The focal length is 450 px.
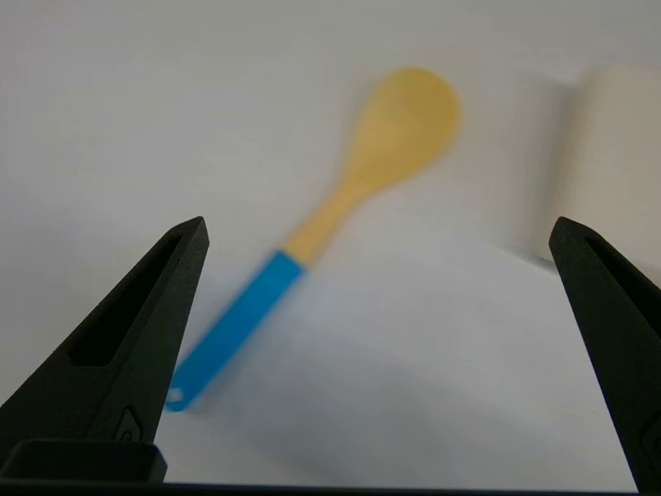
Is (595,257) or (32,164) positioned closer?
(595,257)

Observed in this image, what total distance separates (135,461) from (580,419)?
0.772 feet

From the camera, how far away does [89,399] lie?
72 millimetres

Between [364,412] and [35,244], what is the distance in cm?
20.3

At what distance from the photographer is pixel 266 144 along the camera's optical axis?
0.26 meters

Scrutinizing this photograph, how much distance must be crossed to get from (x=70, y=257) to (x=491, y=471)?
25.1cm

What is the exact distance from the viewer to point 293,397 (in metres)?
0.23

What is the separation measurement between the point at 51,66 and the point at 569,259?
0.994 ft

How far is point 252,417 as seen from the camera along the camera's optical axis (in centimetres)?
22.9

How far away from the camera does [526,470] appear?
222 mm

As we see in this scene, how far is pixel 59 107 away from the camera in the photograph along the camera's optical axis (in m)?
0.27

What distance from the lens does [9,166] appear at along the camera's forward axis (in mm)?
260

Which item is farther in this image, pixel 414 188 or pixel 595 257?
pixel 414 188

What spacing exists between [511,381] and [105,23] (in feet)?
1.04

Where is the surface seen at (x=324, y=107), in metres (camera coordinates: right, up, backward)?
(-0.003, 0.082, -0.260)

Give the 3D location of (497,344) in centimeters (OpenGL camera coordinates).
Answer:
(8.8, -5.1, -23.4)

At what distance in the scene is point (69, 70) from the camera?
0.889 ft

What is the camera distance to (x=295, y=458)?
0.736ft

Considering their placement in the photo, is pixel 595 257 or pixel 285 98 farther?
pixel 285 98

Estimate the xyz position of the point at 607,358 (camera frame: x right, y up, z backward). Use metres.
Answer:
(0.060, -0.024, -0.095)

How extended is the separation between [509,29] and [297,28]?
0.13 meters
